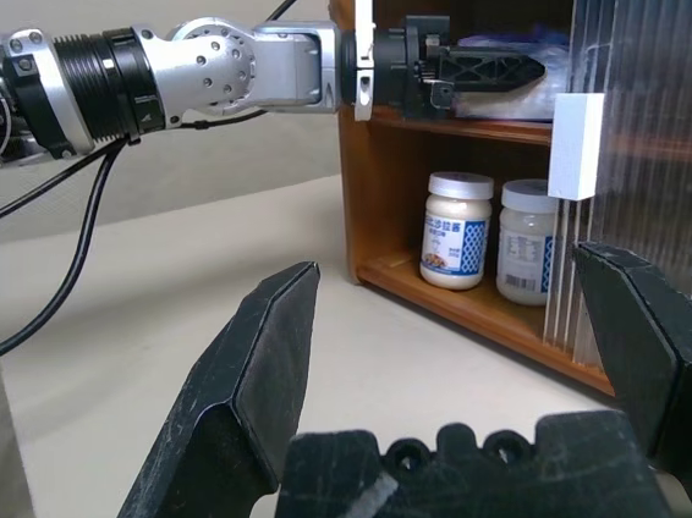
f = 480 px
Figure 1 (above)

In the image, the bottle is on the right.
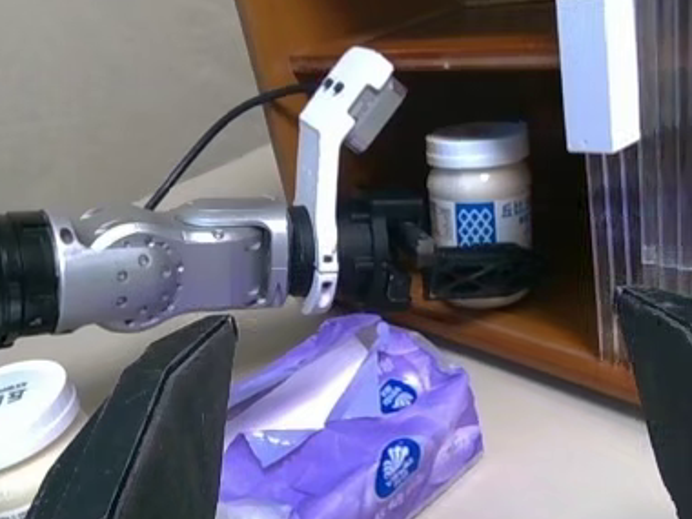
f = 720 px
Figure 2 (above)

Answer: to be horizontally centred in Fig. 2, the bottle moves left.
